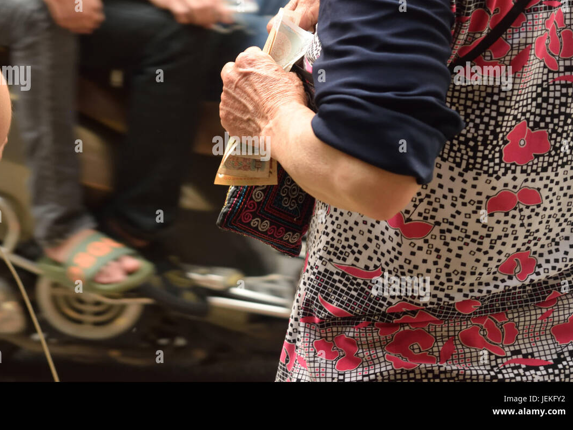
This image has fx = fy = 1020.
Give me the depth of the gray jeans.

1.79 metres

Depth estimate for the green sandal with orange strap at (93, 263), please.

1.86 metres

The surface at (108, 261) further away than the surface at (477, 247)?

Yes

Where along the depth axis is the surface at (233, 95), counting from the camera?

1.30 metres

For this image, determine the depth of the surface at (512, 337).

1.26 metres

